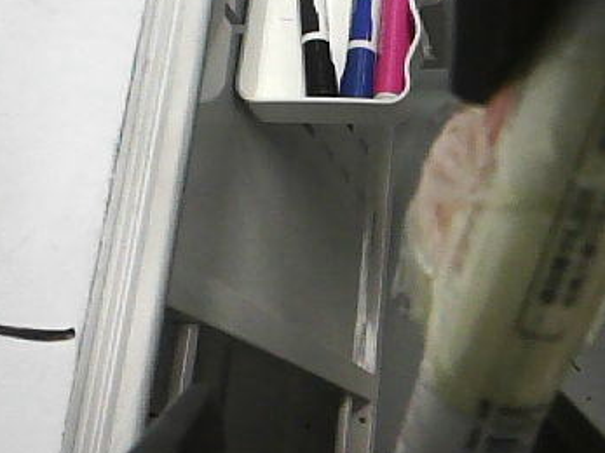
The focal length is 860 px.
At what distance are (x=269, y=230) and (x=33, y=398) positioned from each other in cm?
23.0

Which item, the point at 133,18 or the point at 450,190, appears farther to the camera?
the point at 133,18

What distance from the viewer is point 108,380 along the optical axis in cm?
23.3

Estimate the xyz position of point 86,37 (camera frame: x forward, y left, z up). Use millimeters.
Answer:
(249, 61, 54)

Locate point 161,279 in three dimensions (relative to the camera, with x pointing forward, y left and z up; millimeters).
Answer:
(243, 39, -15)

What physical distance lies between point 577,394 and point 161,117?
859 millimetres

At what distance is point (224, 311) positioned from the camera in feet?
1.257

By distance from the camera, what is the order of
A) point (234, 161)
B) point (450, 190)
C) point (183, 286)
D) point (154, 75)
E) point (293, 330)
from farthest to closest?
point (293, 330) > point (234, 161) > point (183, 286) > point (154, 75) > point (450, 190)

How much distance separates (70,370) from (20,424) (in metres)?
0.018

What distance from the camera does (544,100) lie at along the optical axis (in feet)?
0.257

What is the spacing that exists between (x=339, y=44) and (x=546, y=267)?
356 millimetres

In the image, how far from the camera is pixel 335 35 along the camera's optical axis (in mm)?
429

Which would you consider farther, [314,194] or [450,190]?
[314,194]

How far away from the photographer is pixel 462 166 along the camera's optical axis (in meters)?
0.089

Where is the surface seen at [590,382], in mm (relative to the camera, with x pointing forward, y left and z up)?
(996, -338, -184)

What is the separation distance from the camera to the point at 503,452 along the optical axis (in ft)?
0.308

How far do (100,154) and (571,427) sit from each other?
0.177m

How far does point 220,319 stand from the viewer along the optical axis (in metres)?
0.379

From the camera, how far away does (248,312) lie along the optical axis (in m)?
0.410

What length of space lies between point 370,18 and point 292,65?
0.045 meters

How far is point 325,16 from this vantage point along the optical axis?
42.6 cm

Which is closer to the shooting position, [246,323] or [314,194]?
[246,323]

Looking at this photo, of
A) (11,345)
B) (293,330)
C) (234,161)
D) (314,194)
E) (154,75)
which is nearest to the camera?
(11,345)
